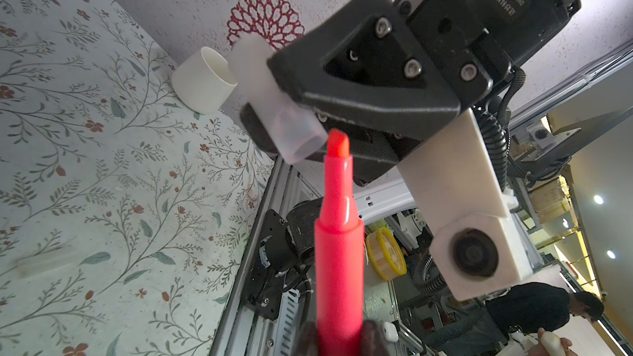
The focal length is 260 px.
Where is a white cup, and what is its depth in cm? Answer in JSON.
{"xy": [205, 81], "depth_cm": 48.1}
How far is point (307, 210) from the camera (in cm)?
42.1
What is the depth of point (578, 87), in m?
0.637
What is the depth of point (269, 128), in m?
0.083
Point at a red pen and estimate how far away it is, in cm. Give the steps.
Location: (339, 226)
Opposite edges: (316, 276), (362, 276)
Apparent span = 362 - 316 = 46 px
Actual span ≈ 1.5 cm
Depth = focal length · actual span / apparent span = 260 · 1.5 / 46 = 8.5 cm
